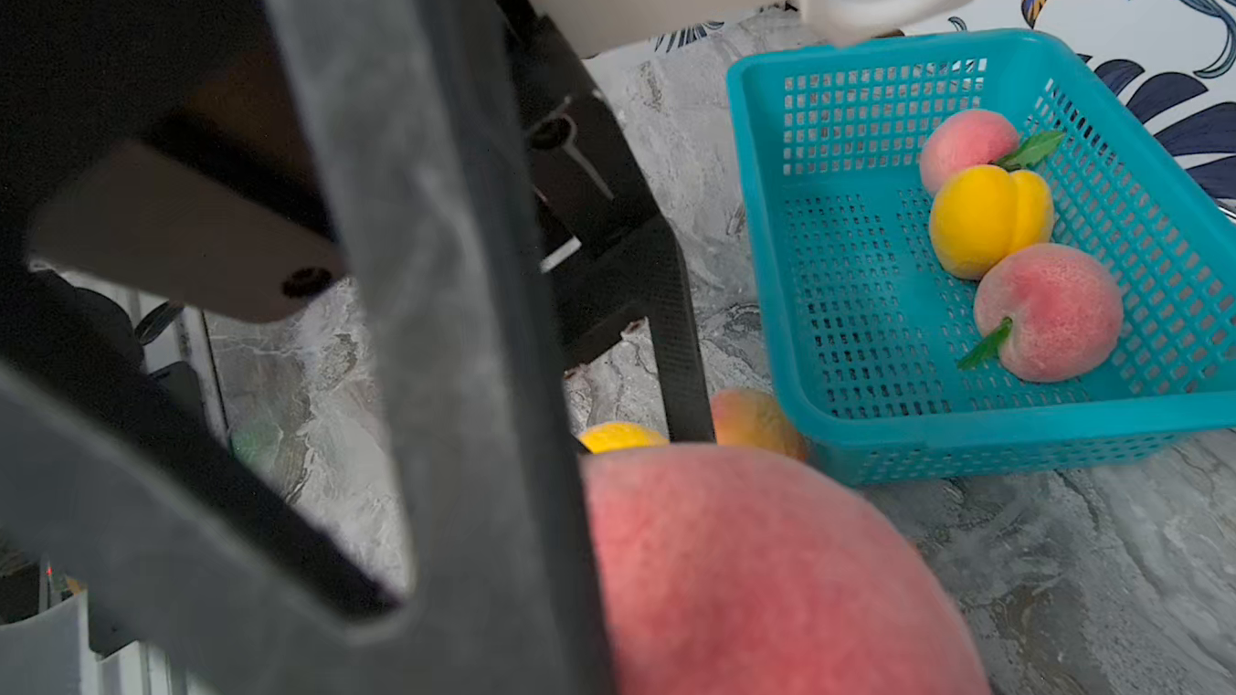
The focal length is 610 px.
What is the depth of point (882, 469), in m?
0.342
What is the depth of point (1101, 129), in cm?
41.4
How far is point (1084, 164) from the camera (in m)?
0.430
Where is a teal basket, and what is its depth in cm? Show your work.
Pixel: (1227, 352)
Edges: (757, 283), (1227, 220)
Size in the image = √((1227 − 757)² + (283 − 220)²) = 474 px
Physical size ≈ 25.9 cm
Distance from the camera = focal length × physical size / size in the image = 610 × 25.9 / 474 = 33.3 cm
